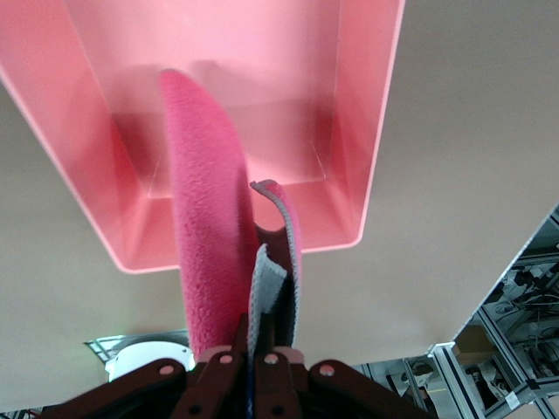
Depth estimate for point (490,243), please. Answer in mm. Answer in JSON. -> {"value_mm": 546}
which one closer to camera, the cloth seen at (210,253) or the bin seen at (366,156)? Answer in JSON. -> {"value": "cloth"}
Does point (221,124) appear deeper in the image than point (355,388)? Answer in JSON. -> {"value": true}
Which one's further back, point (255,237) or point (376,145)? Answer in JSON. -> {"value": "point (376,145)"}
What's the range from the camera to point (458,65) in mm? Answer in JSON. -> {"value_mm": 331}
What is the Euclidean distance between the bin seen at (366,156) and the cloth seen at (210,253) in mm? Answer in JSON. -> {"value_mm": 167}
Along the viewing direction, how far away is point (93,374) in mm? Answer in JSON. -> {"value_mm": 692}
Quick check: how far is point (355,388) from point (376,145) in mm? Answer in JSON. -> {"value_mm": 201}
